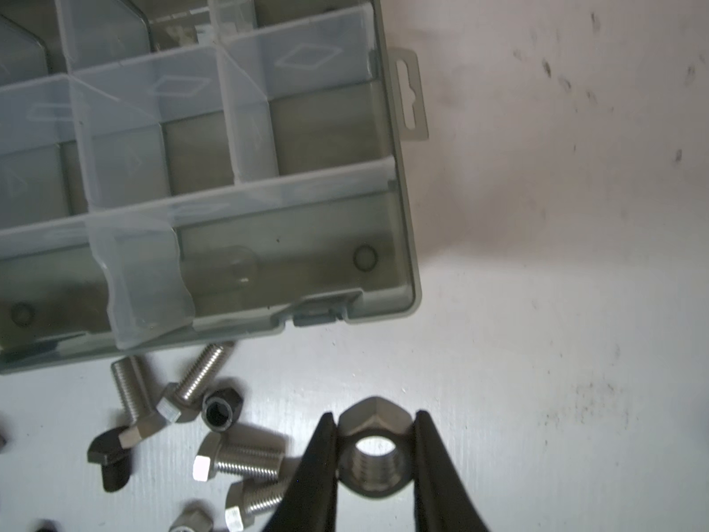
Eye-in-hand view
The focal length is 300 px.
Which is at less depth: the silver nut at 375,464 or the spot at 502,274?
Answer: The silver nut at 375,464.
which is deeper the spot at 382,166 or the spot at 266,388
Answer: The spot at 266,388.
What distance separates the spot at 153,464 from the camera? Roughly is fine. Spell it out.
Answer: Twenty-one centimetres.
